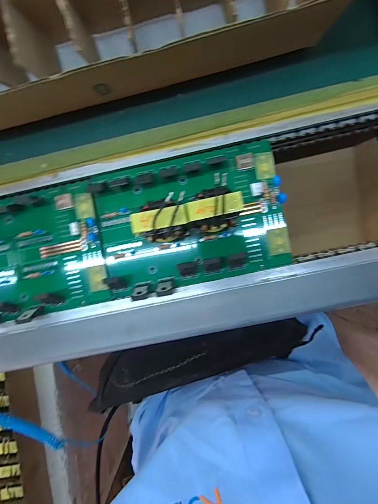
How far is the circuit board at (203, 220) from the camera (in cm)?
24.5
